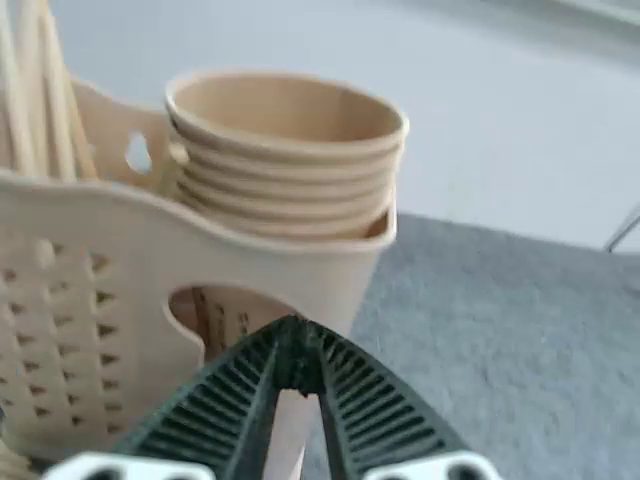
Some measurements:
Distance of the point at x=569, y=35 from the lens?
41.5 centimeters
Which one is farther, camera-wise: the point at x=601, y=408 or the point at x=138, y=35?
the point at x=138, y=35
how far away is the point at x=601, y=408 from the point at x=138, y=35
47.4 centimeters
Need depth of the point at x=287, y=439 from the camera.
18.5 centimeters
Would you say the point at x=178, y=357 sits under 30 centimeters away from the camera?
yes
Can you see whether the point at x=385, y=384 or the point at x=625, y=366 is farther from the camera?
the point at x=625, y=366
